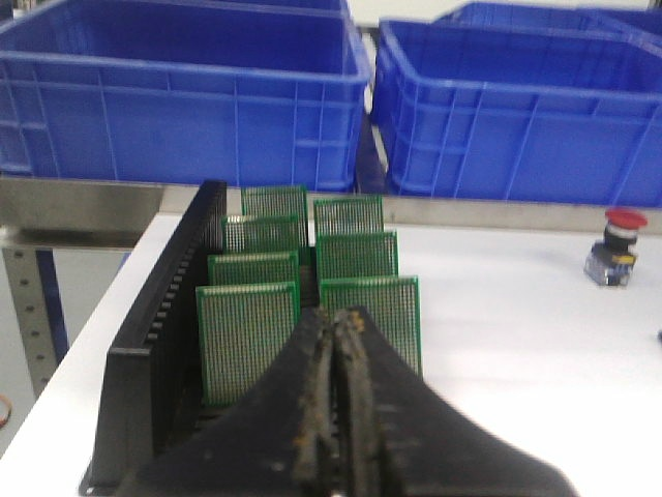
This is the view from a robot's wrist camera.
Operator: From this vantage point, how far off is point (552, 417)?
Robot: As far as I can tell, point (552, 417) is 355 millimeters from the camera.
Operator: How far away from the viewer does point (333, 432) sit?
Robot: The range from the camera to point (333, 432) is 98 millimeters.
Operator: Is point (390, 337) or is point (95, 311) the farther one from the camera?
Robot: Of the two, point (390, 337) and point (95, 311), the farther is point (95, 311).
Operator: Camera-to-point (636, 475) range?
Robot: Point (636, 475) has a depth from the camera of 315 millimeters.
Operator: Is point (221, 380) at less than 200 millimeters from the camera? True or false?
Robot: False.
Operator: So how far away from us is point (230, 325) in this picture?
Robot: Seen from the camera, point (230, 325) lies at a depth of 307 millimeters.
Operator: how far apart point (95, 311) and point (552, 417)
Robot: Measured in 3D, the distance from point (95, 311) to point (552, 417) is 360 millimeters.
